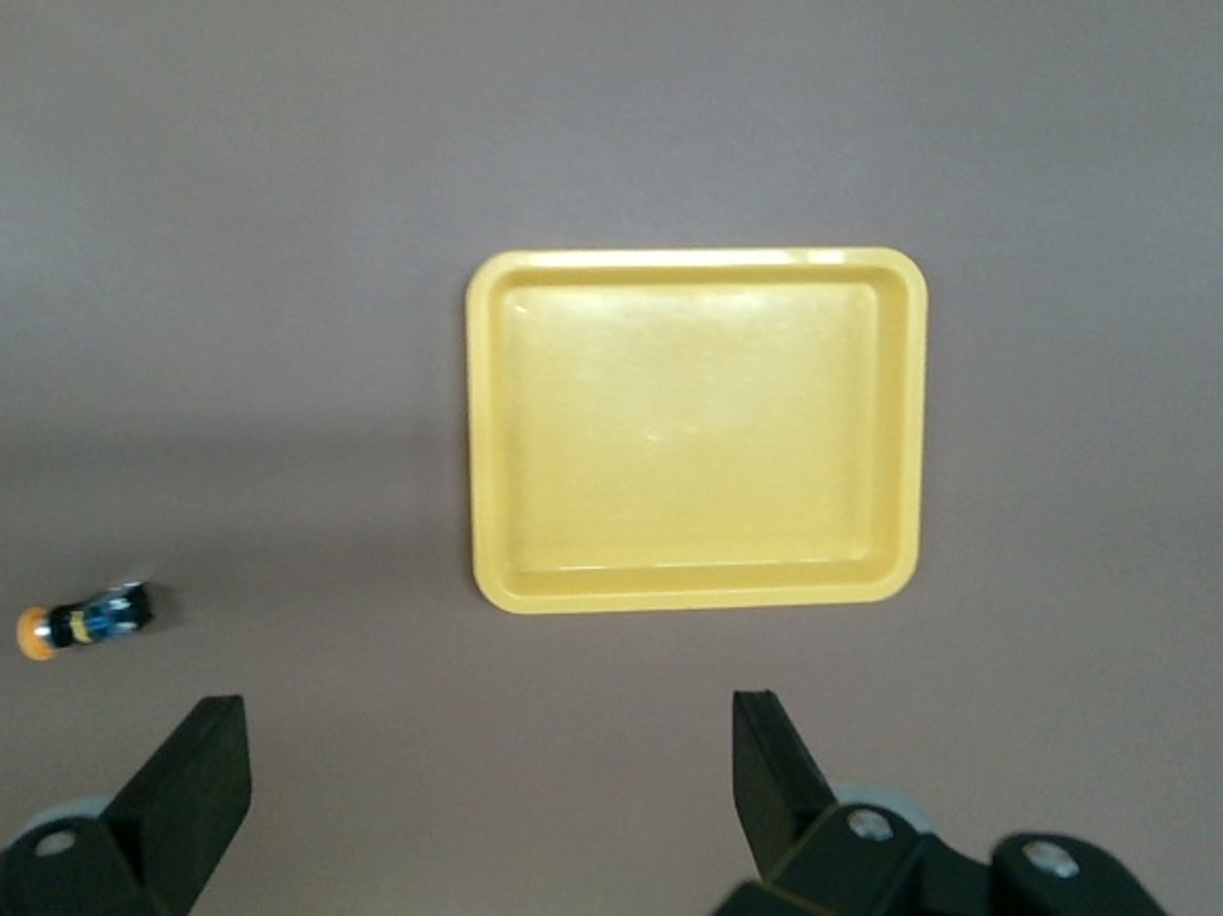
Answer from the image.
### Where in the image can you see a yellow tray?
x=695, y=427

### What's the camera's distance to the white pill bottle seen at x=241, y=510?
I can't answer that: there isn't a white pill bottle in the photo.

